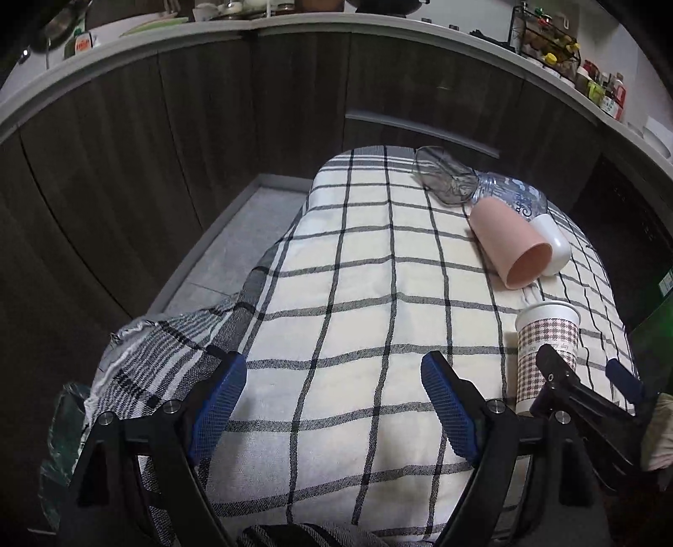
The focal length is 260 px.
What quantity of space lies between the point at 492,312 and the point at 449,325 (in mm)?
60

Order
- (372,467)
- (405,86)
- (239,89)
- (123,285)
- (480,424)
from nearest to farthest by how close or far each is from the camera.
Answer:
(480,424) < (372,467) < (123,285) < (405,86) < (239,89)

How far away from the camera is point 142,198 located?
510 millimetres

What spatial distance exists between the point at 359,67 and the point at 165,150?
26.24 inches

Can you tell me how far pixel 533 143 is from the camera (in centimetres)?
61.4

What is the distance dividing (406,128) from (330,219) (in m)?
0.724

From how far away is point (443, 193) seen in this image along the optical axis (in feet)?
1.099

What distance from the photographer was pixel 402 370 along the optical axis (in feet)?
0.639

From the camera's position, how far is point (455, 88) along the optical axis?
593mm

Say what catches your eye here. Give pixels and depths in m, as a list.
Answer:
- cup [547,337]: 0.158 m

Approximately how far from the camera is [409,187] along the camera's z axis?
0.364 metres

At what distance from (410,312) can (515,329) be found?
110 mm

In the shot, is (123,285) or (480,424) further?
(123,285)

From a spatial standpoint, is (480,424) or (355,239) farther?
(355,239)

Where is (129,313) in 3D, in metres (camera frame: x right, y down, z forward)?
(-0.575, 0.077, 0.557)

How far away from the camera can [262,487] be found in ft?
0.361

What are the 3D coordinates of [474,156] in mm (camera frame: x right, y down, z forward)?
(521, -477, 765)

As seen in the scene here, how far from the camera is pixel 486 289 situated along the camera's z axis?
0.833 ft
